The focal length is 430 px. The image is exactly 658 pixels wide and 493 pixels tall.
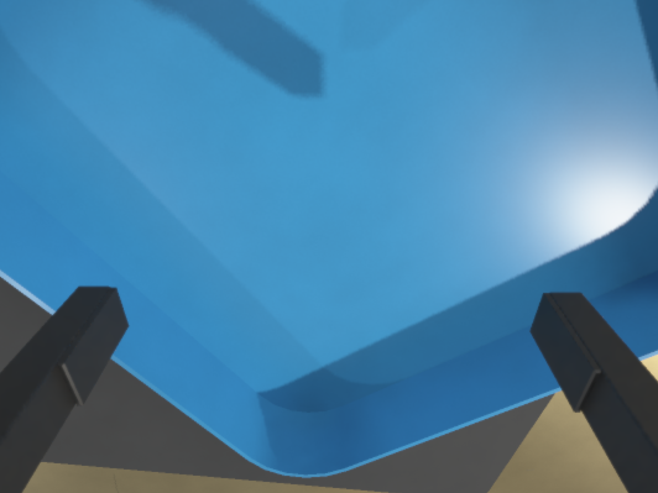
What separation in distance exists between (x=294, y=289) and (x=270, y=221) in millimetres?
34

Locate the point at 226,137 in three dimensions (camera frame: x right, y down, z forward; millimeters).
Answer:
(-35, -38, 146)

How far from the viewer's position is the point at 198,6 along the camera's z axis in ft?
0.409

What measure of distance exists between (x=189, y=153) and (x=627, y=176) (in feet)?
0.518

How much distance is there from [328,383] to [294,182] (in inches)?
4.36

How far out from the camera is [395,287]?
182 millimetres

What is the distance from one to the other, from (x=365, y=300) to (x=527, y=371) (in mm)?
73

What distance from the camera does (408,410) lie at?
19.9 cm

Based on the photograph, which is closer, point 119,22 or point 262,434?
point 119,22

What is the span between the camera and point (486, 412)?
177 mm

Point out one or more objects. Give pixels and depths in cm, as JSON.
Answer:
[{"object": "tray", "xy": [339, 164], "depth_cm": 15.2}]

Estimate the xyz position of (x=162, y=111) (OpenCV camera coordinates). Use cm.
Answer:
(-5.6, -4.5, 14.2)

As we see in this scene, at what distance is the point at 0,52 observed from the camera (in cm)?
13.2

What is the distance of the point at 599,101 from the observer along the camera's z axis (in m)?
0.140

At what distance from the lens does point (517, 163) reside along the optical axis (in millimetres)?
152

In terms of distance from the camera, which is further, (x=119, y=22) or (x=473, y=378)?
(x=473, y=378)

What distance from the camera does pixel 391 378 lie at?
21.3 centimetres
